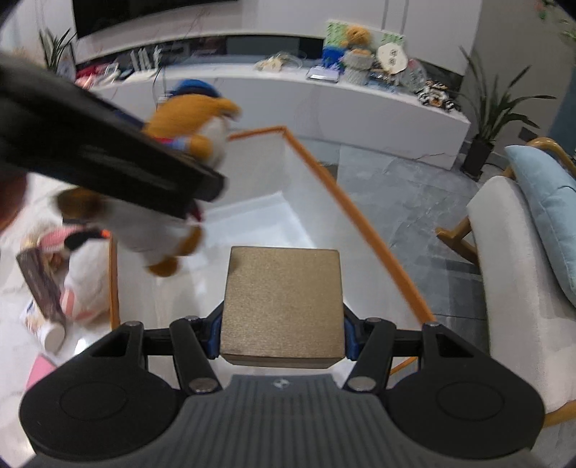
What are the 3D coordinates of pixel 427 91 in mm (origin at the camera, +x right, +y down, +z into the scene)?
(669, -702, 981)

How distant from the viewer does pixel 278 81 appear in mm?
1045

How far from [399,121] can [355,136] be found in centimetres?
22.5

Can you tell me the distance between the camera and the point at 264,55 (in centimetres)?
118.9

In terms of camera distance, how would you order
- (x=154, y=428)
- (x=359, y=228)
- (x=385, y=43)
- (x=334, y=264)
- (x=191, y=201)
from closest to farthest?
1. (x=154, y=428)
2. (x=191, y=201)
3. (x=334, y=264)
4. (x=359, y=228)
5. (x=385, y=43)

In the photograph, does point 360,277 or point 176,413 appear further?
point 360,277

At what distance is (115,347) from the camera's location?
7.0 centimetres

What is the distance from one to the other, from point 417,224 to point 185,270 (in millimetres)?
880

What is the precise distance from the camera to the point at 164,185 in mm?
74

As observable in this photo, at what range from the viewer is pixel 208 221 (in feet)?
1.168

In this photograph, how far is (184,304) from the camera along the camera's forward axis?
27.9cm

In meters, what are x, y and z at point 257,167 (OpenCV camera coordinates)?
(-0.035, -0.098, 0.343)

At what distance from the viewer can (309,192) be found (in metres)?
0.300

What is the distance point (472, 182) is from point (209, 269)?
4.601 ft

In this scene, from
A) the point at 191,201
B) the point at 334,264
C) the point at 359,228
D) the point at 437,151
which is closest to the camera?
the point at 191,201

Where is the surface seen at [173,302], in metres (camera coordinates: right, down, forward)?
(-0.124, 0.068, 0.279)

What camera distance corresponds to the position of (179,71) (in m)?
1.137

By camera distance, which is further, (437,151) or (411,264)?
(437,151)

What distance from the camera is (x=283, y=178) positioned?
0.365m

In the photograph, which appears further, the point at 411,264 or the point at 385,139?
the point at 385,139

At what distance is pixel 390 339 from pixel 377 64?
4.297 ft

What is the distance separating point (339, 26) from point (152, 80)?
0.969 meters

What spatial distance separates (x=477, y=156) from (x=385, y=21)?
0.818m
